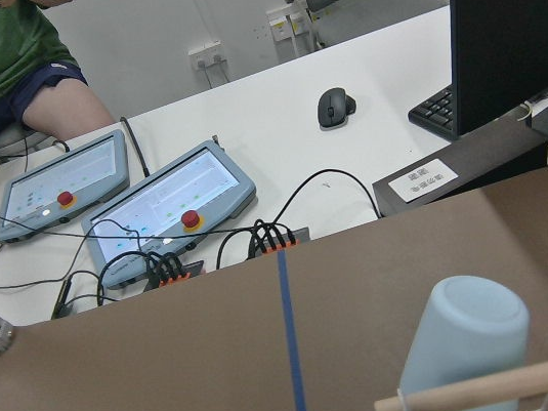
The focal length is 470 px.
From the lens, point 465,286 is about 30 cm away.
From where the picture was taken, point 132,154 is about 107 cm away.
A string stretched from point 528,211 to point 121,170 would measure 77 cm.
The distance separating point 165,5 and point 293,43 is roughly 64 cm.
